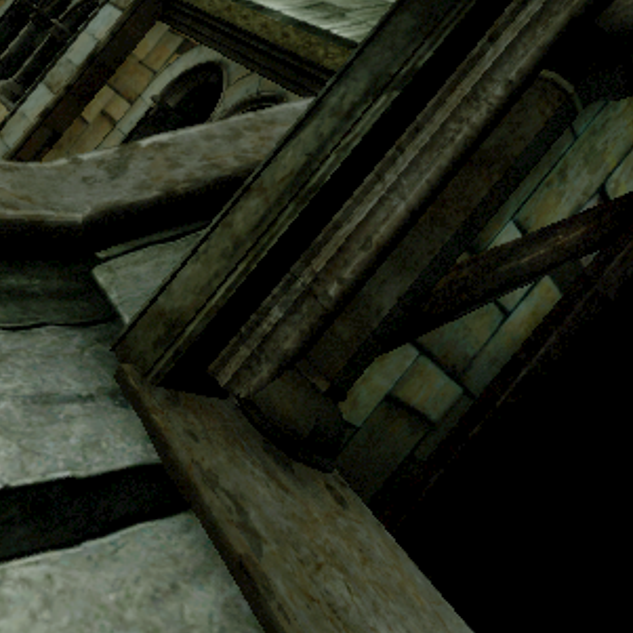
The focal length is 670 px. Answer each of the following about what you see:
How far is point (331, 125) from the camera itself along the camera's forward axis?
209cm

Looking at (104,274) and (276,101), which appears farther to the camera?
(276,101)

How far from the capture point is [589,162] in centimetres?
297

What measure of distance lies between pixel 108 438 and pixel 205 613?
0.55 meters

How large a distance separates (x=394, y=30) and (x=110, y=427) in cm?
151

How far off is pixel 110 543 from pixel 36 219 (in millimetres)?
1309

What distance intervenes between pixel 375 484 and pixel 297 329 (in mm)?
1592

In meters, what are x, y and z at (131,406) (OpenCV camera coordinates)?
(-0.56, 0.25, 2.03)

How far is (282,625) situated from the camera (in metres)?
1.56

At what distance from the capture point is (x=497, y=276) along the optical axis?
3.06 m

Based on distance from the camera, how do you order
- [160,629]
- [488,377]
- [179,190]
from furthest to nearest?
1. [488,377]
2. [179,190]
3. [160,629]

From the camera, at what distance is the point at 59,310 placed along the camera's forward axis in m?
2.31

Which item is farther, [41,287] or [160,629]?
[41,287]

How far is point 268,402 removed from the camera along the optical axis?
2.12 metres

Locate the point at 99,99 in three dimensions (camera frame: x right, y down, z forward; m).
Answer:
(-2.30, -2.31, 6.66)

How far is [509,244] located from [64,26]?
7.31 m

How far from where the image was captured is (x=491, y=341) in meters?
3.41

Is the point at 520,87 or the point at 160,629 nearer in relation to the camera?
the point at 160,629

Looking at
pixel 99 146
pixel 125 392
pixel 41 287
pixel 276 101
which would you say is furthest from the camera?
pixel 99 146

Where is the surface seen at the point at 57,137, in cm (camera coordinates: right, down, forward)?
(-271, -189, 662)

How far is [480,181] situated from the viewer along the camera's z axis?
2141mm

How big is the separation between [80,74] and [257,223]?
5.28 meters

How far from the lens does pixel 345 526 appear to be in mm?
2087
